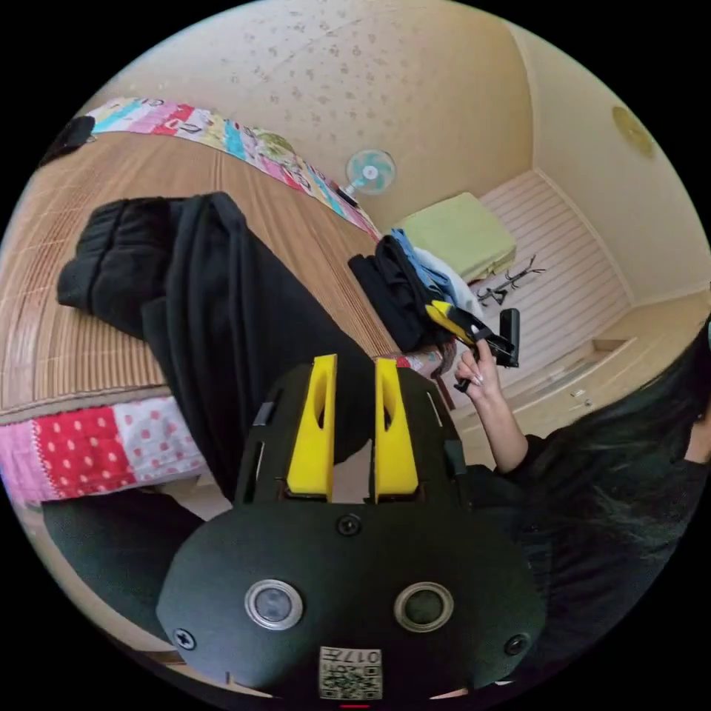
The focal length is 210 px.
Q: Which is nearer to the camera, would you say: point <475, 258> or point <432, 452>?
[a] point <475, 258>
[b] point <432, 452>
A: [b] point <432, 452>
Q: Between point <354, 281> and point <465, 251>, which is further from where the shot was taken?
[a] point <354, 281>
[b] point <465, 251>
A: [b] point <465, 251>
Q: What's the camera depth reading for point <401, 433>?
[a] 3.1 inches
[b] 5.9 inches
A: [a] 3.1 inches
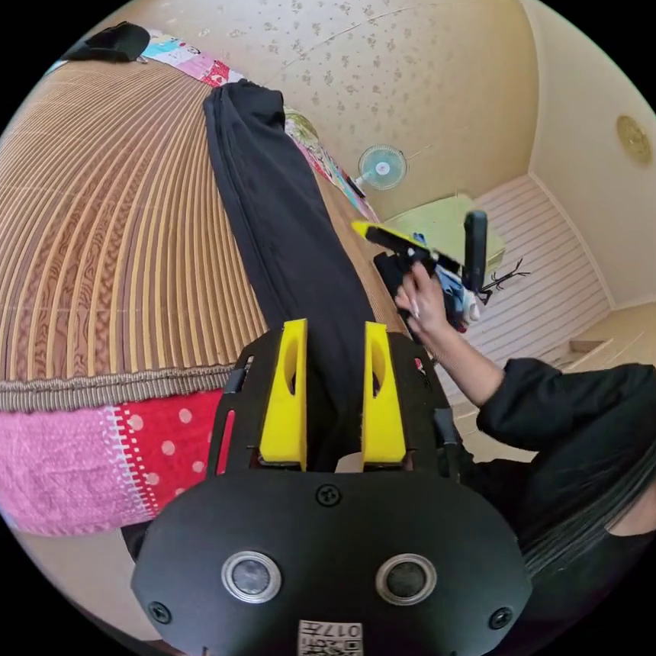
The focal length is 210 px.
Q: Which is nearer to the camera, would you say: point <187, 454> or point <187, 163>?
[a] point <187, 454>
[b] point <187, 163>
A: [a] point <187, 454>
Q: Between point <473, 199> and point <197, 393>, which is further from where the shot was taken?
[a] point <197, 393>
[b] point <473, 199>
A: [b] point <473, 199>
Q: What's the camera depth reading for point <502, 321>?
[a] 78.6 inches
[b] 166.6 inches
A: [a] 78.6 inches
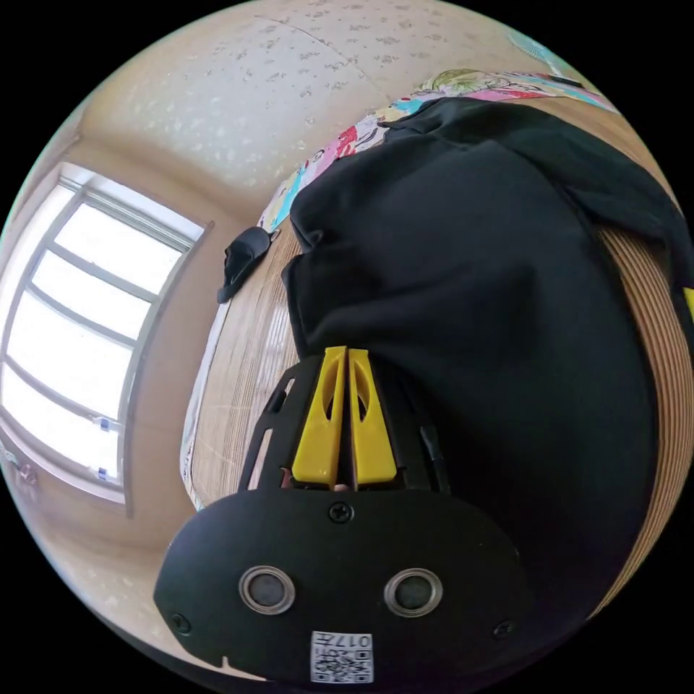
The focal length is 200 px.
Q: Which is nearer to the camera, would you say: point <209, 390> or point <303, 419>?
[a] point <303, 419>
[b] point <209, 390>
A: [a] point <303, 419>
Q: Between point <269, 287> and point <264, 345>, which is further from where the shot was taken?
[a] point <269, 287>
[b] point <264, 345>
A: [a] point <269, 287>
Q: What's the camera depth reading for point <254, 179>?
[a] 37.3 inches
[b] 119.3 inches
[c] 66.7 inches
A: [a] 37.3 inches
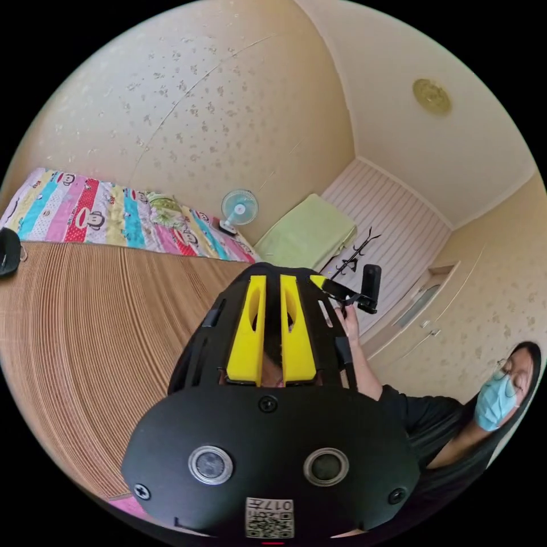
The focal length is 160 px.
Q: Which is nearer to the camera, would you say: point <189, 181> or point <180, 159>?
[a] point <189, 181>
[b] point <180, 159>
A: [b] point <180, 159>
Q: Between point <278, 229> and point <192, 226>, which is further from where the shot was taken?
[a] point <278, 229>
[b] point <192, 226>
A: [a] point <278, 229>
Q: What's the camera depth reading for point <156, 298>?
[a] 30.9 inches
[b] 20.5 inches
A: [b] 20.5 inches
